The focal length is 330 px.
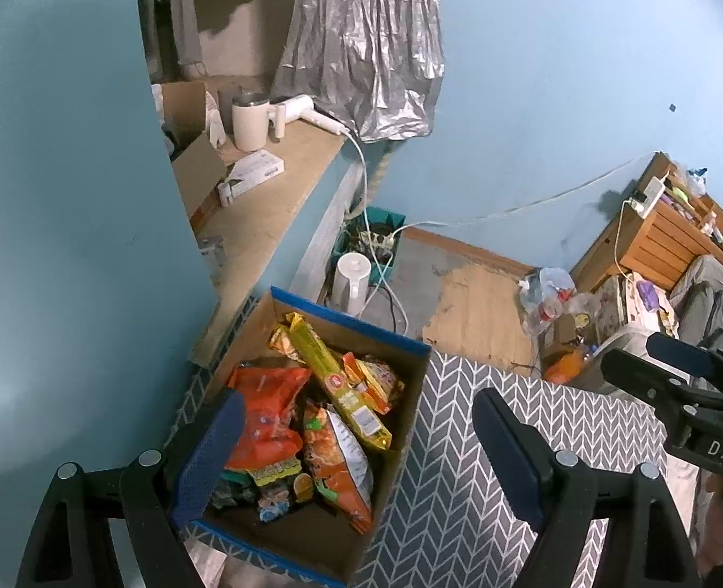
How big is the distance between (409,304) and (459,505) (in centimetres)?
105.2

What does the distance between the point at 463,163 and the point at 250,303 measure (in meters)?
1.077

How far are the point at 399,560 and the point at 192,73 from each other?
1.773 metres

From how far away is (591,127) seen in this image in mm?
887

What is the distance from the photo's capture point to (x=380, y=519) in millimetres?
266

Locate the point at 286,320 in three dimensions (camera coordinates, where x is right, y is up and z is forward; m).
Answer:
(-0.107, -0.037, 0.456)

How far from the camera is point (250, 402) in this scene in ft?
1.013

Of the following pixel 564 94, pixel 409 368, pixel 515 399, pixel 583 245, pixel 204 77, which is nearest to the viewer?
pixel 409 368

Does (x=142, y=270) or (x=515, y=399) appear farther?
(x=515, y=399)

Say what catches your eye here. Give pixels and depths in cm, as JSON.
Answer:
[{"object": "orange-red bag", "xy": [266, 416], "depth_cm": 29.9}, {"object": "grey chevron-patterned table", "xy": [471, 475], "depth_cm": 40.3}, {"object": "long yellow pack", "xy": [337, 384], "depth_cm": 37.0}, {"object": "blue-rimmed cardboard box", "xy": [415, 362], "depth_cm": 40.9}]

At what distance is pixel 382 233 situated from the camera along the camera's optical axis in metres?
1.482

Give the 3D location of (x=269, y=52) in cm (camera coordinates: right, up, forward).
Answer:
(-36.1, 97.1, 100.8)

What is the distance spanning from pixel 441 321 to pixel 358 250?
0.471 m

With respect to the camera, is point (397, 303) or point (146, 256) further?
point (397, 303)

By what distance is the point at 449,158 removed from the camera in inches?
48.10

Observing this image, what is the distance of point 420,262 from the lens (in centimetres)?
153.7

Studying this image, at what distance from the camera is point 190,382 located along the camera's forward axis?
0.430m

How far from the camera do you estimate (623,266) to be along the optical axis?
1.082m
